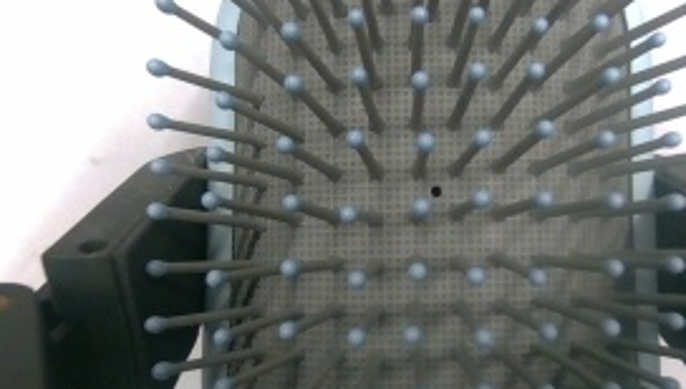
Would the surface at x=273, y=248 be more than 50 mm from the camera in this shot?
Answer: yes
For my depth test, please say which of the surface at x=16, y=344 and the surface at x=64, y=13 is the farther object.
Answer: Of the surface at x=16, y=344 and the surface at x=64, y=13, the more distant from the viewpoint is the surface at x=64, y=13.
how far away is the surface at x=334, y=294 from the camera in this shot
Report lengths in millimeters. A rough figure will do.
Answer: The surface at x=334, y=294 has a depth from the camera of 88 mm.
Can you tell how far the surface at x=351, y=236 is from the camera? Report lengths in millimeters. A rough figure will do.
Answer: The depth of the surface at x=351, y=236 is 89 mm.
Of the surface at x=107, y=74 and the surface at x=311, y=228, which is a longer way from the camera?
Answer: Of the surface at x=107, y=74 and the surface at x=311, y=228, the more remote from the camera is the surface at x=107, y=74.
